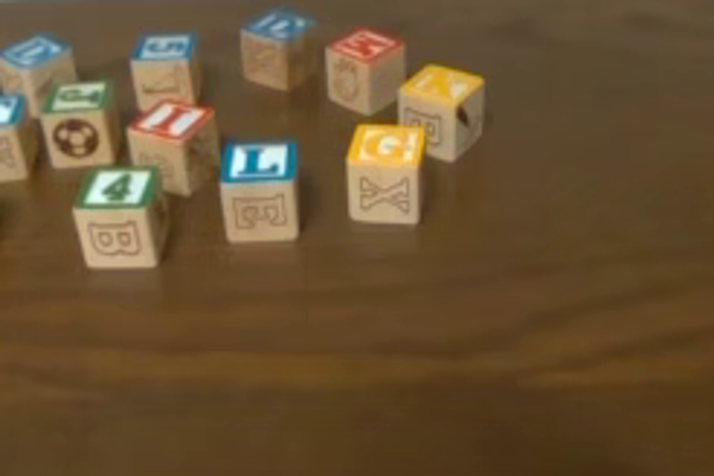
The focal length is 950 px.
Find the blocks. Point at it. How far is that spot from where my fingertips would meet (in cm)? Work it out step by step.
Where the fingertips would meet: pixel (319, 472), depth ≈ 9.5 cm
Blocks: pixel (120, 201), depth ≈ 37.4 cm
Ahead = object depth - fingertip depth = 37.4 - 9.5 = 27.9 cm
Right of the fingertips ≈ -7.9 cm
Down from the fingertips ≈ -0.5 cm
Distance = sqrt(ahead^2 + right^2 + down^2) = sqrt(27.9^2 + (-7.9)^2 + (-0.5)^2) = 29.0 cm
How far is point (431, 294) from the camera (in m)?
0.363
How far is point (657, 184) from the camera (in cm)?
41.5
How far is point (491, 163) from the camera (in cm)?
43.5
